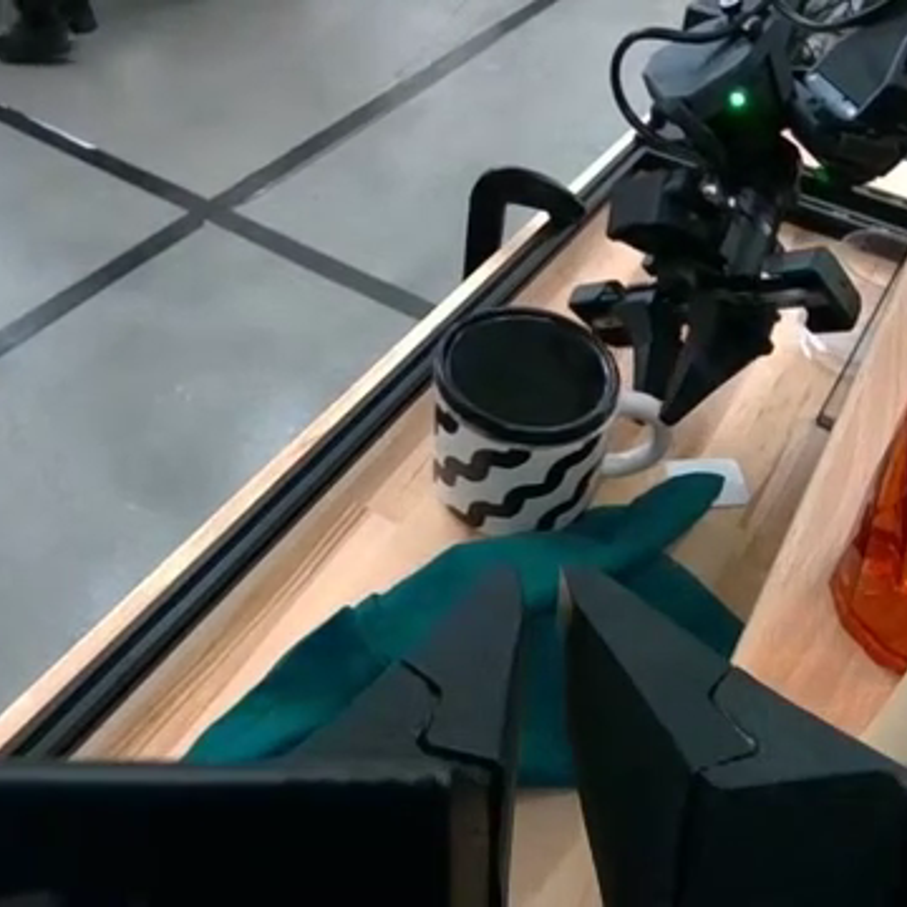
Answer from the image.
Distance from the jaw tips to the green cloth at column 618, row 537 along the approach axis?

310 millimeters.

Which way should the end effector shift to line up with the green cloth at column 618, row 537, left or right?

Right.

